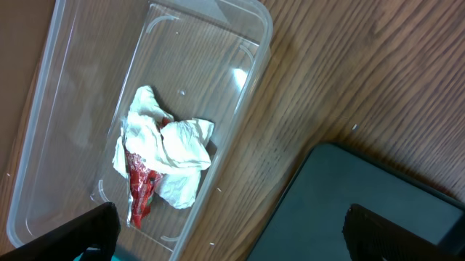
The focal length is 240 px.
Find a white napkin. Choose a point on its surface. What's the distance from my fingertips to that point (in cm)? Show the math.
Where the fingertips would meet: at (229, 215), depth ≈ 9.5 cm
White napkin: at (175, 156), depth ≈ 26.0 cm
Ahead = object depth − fingertip depth = 26.0 − 9.5 = 16.5 cm
Right of the fingertips ≈ -6.0 cm
Down from the fingertips ≈ -0.5 cm
Straight-line distance = √(ahead² + right² + down²) = √(16.5² + (-6.0)² + (-0.5)²) = 17.6 cm
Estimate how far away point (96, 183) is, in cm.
34.1
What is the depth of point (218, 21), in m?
0.261
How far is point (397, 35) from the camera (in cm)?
21.9
